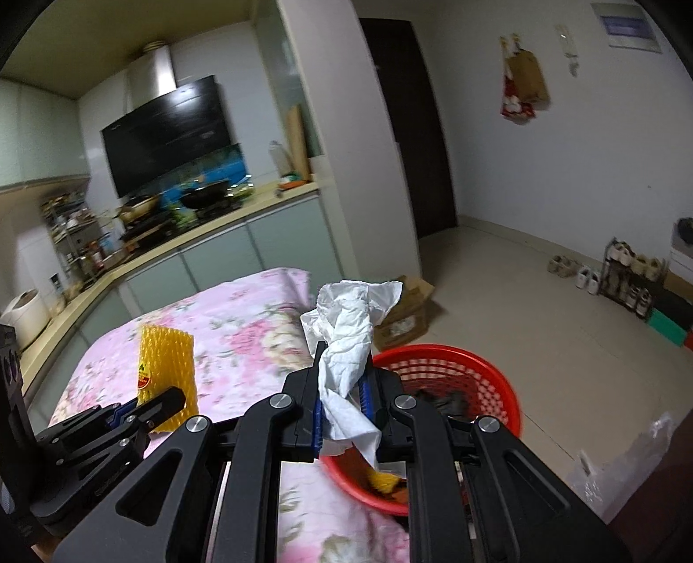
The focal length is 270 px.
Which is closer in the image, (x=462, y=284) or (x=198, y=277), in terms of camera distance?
(x=198, y=277)

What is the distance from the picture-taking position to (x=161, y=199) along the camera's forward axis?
1.271 m

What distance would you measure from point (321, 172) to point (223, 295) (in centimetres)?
77.7

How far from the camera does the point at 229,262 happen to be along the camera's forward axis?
123.5 cm

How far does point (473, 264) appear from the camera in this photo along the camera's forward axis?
5.594ft

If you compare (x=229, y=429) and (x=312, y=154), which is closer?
(x=229, y=429)

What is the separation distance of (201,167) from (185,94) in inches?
20.64

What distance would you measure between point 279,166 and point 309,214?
57.1 cm

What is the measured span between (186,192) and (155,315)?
77.7 centimetres

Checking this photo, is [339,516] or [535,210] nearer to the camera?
[339,516]

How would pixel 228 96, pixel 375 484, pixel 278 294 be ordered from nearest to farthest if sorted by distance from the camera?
pixel 375 484
pixel 278 294
pixel 228 96

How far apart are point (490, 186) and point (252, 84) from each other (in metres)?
1.930

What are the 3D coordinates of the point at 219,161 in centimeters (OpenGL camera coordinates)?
(-82.0, 78.1, -150.1)

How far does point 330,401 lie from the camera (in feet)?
0.269

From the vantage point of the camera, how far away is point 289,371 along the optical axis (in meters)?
0.323

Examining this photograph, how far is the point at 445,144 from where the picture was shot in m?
2.061

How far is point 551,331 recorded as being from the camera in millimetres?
1008

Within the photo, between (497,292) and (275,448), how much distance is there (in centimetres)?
159.6

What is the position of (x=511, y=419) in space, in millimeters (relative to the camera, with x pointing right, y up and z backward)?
(161, -133, -201)

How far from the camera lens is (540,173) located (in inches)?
53.98

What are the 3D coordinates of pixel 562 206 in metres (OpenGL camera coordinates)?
(1.434, 0.502, -1.316)

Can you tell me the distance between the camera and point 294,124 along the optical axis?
1145mm

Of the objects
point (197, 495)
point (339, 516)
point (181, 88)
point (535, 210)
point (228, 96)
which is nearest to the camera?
point (197, 495)
